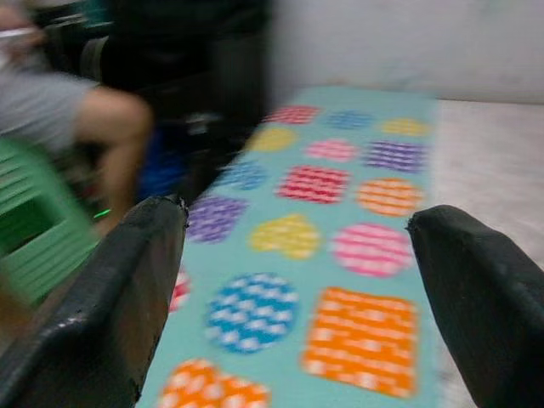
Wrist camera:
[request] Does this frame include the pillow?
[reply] no
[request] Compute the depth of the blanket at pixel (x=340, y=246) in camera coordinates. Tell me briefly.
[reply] Around 593 mm.
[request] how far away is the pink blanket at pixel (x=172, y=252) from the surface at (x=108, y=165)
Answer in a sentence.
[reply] This photo doesn't show any pink blanket.
